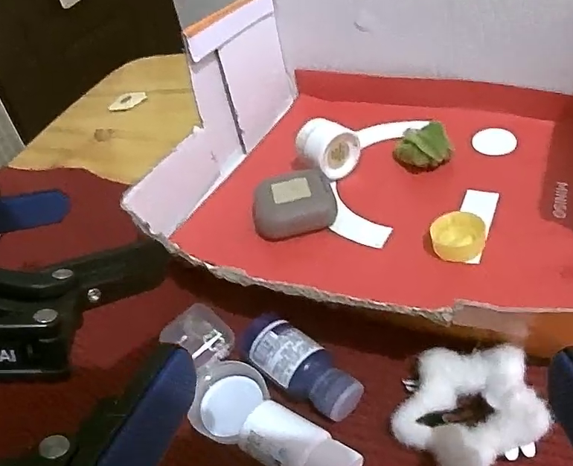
Input: Estimate depth: pixel (376, 194).
a: 29.1cm
b: 51.2cm
Output: a: 29.1cm
Input: Distance from camera to pixel (216, 447): does it exceed 38cm?
a: No
b: Yes
Output: a: No
Input: Which of pixel (129, 269) and pixel (109, 237) is at the front, depth-wise?
a: pixel (129, 269)
b: pixel (109, 237)
Output: a: pixel (129, 269)
Input: Work out which of pixel (71, 415) and pixel (471, 363) is closer to the camera.
a: pixel (471, 363)
b: pixel (71, 415)
Output: a: pixel (471, 363)
Input: Could you estimate how far pixel (85, 27) is from the camera?
a: 62.3cm
b: 131.9cm
c: 29.4cm
Output: b: 131.9cm
Input: How far is pixel (376, 194) from pixel (71, 415)?
a: 23.3cm
b: 13.2cm
Output: a: 23.3cm
